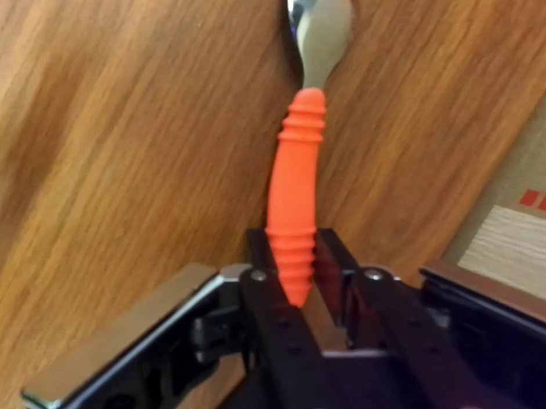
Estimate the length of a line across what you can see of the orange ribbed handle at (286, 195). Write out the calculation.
Actual size ≈ 1.8 cm
Edges: (269, 194), (315, 198)
Size in the image = √((315 - 269)² + (198 - 194)²) = 46 px
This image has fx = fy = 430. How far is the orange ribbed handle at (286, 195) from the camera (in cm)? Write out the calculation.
Depth = focal length × actual size / size in the image = 430 × 1.8 / 46 = 16.8 cm
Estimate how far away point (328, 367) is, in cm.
8.4
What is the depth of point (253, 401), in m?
0.084
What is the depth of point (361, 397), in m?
0.084
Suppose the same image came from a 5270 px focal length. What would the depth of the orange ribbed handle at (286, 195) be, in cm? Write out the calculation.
Depth = focal length × actual size / size in the image = 5270 × 1.8 / 46 = 206.2 cm
